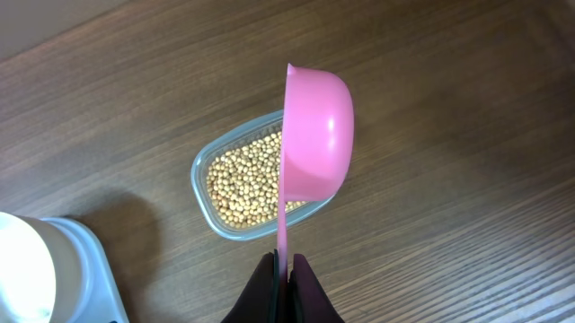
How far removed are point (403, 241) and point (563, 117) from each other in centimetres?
26.8

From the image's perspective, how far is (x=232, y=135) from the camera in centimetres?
33.2

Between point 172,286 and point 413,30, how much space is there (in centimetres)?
48.4

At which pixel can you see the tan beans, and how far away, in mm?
(242, 183), 336 mm

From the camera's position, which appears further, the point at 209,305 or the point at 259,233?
the point at 209,305

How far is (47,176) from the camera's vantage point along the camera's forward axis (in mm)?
413

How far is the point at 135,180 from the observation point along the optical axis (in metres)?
0.403

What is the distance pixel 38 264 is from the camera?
1.132 ft

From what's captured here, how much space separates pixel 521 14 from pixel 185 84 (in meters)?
0.487

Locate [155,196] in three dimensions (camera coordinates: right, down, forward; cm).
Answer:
(-17.6, 4.9, 39.8)

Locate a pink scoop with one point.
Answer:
(316,135)

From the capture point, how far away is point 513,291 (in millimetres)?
350

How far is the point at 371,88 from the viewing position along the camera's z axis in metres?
0.402

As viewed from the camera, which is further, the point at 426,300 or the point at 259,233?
the point at 426,300

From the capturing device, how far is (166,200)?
0.396m

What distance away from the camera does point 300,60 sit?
41.6 centimetres

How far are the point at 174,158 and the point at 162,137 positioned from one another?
1.43 inches

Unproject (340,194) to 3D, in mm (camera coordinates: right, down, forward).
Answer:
(73, 44, 382)

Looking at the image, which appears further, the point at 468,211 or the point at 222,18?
the point at 222,18
